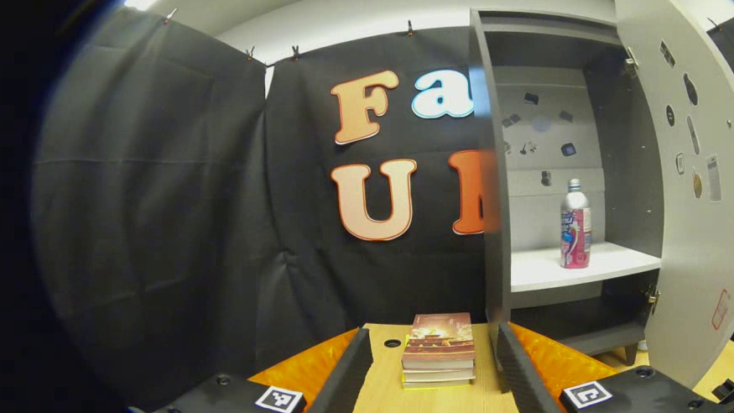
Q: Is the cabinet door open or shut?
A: Open
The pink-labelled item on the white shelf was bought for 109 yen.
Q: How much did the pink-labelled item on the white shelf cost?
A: It cost 109 yen.
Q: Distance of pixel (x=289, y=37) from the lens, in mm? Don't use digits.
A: One thousand eighty-eight millimetres.
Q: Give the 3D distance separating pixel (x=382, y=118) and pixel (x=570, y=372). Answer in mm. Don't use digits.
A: One thousand nine millimetres.
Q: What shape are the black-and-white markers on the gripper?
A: Square
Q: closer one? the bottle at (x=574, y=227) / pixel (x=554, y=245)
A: The bottle at (x=574, y=227).
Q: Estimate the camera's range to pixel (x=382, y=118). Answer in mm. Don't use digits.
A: Nine hundred seventy millimetres.
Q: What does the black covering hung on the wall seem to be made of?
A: Fabric
